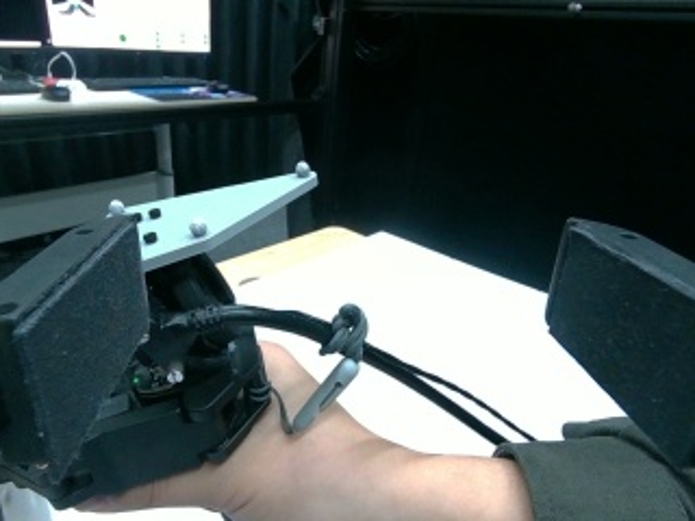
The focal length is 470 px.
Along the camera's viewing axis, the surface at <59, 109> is 109.3 cm out.
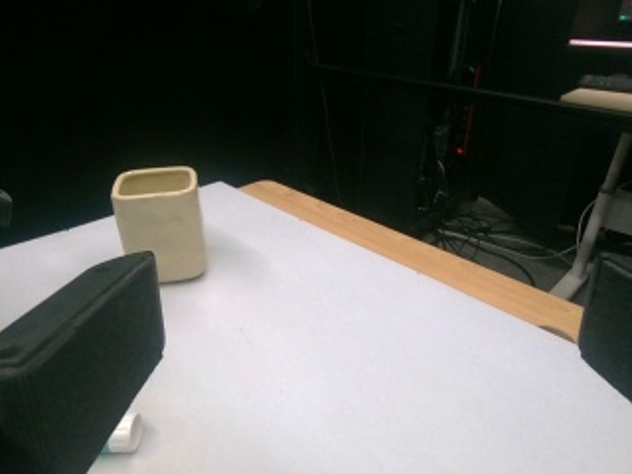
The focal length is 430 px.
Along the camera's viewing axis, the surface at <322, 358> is 38.4 cm out.
